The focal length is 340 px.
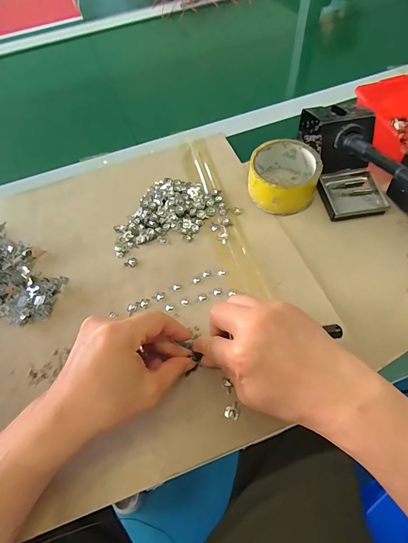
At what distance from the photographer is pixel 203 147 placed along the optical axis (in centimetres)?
51.3

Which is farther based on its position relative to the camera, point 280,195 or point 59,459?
point 280,195

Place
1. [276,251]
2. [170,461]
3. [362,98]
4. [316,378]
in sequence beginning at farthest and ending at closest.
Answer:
[362,98] → [276,251] → [170,461] → [316,378]

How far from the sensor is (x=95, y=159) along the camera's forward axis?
0.510 meters

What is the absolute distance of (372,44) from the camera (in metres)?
1.442

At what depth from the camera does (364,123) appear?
0.413 meters

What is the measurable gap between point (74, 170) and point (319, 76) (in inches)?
59.46

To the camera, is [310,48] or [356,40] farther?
[356,40]

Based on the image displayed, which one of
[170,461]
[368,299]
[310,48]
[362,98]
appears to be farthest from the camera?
[310,48]

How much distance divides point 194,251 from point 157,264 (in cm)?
4.8

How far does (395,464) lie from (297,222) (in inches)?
10.92

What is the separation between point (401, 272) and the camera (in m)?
0.385

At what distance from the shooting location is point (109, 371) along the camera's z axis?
0.853 feet

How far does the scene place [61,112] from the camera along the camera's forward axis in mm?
1811

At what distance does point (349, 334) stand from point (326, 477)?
0.188 meters

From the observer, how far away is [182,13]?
0.741 meters

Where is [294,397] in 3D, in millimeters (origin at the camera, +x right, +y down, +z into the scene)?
(66, 92, 248)

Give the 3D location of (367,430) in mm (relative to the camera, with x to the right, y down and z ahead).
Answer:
(113, 110, 234)

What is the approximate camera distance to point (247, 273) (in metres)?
0.395

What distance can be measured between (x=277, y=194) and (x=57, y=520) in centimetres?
39.1

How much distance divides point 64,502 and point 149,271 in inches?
9.36

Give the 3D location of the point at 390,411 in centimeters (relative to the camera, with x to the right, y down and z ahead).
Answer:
(12.9, 9.7, 23.5)

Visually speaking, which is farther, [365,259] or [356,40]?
[356,40]
